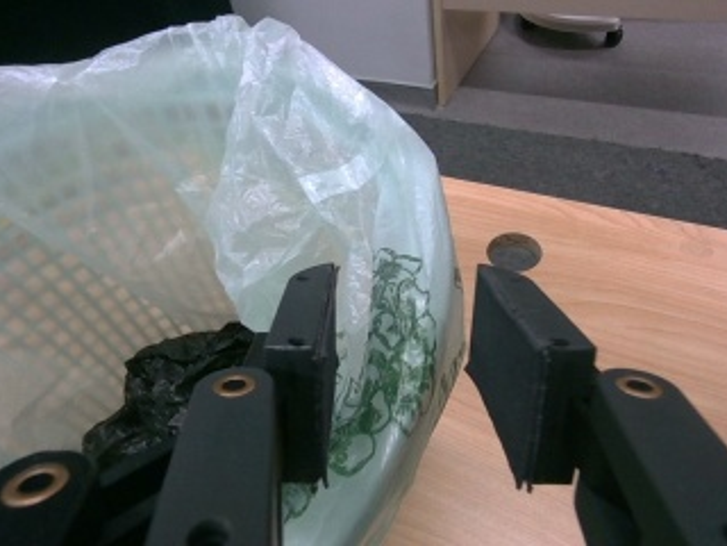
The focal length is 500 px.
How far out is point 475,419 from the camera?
1.235ft

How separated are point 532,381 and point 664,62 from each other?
77.70 inches

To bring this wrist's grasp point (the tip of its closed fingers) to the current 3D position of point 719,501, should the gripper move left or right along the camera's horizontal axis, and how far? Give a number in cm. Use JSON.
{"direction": "right", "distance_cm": 2.7}

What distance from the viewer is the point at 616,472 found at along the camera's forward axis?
6.0cm

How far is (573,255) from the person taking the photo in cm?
46.0

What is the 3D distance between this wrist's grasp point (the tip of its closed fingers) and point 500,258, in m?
0.385

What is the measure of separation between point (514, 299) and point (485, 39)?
6.356 feet

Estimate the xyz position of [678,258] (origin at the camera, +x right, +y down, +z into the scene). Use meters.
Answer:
(0.279, -0.013, 0.436)

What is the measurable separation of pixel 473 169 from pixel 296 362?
143.6cm

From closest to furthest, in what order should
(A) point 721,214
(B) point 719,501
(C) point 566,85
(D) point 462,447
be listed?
(B) point 719,501 → (D) point 462,447 → (A) point 721,214 → (C) point 566,85

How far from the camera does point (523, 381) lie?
0.079 meters

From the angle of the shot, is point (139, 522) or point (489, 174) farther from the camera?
point (489, 174)

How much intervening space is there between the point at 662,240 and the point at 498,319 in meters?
0.441

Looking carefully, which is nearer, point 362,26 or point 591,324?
point 591,324

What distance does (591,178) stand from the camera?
1.329 m

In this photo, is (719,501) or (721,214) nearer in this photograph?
(719,501)

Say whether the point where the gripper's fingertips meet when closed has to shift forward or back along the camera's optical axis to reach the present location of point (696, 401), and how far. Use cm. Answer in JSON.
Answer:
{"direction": "forward", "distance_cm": 24.2}

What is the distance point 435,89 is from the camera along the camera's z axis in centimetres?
158.3

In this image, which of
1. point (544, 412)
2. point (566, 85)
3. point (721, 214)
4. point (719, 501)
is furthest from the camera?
point (566, 85)

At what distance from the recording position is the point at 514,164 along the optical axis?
1.413 m

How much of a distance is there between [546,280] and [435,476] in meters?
0.204

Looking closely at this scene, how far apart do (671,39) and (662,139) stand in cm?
60.7

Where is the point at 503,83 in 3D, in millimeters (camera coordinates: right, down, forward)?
(480, -652, 1692)

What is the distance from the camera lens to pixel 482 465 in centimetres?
35.3

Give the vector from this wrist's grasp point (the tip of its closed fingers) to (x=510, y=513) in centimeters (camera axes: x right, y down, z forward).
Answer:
(8.9, 15.4, 21.7)

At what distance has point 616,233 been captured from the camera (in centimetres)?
46.5

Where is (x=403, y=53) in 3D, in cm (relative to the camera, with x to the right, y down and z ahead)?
(12.4, -68.5, 153.7)
